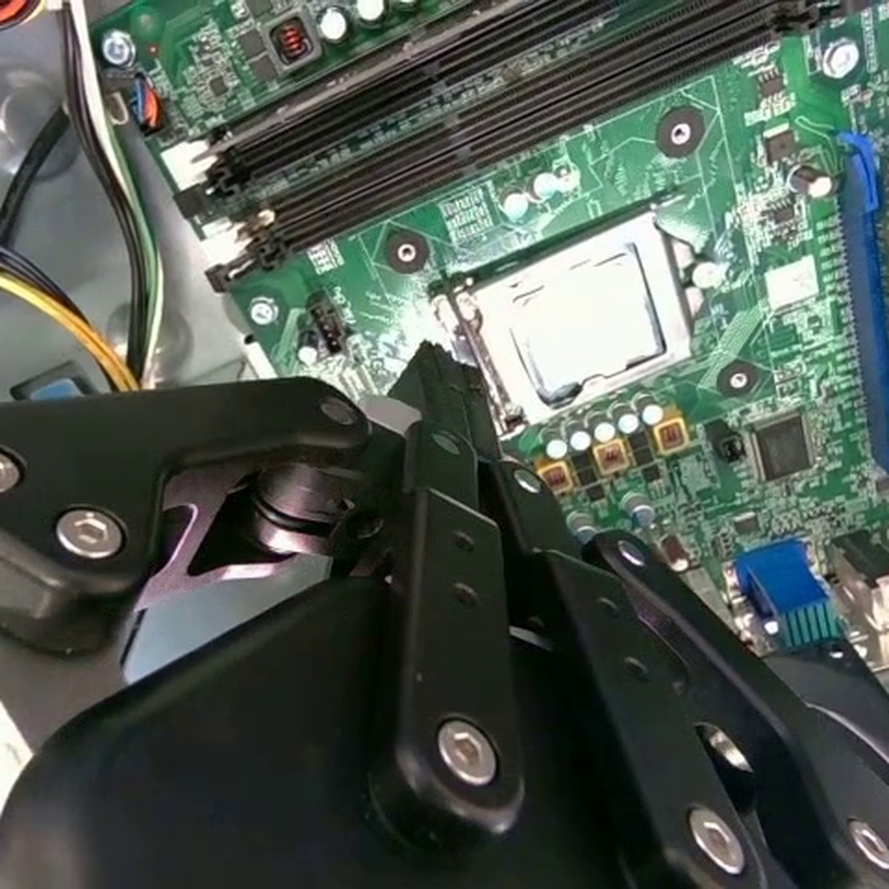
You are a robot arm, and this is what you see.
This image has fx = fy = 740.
Operator: How wide is the chip seen at <782, 443>, so I know how far to open the claw in centimeters?
Robot: 1.6 cm
Operator: Where along the depth axis is the chip seen at <782, 443>, counting from the camera in centimeters?
Robot: 22.6 cm
Operator: From this vantage point, how far off is the motherboard seen at <663, 213> in centimeters?
Robot: 19.3 cm
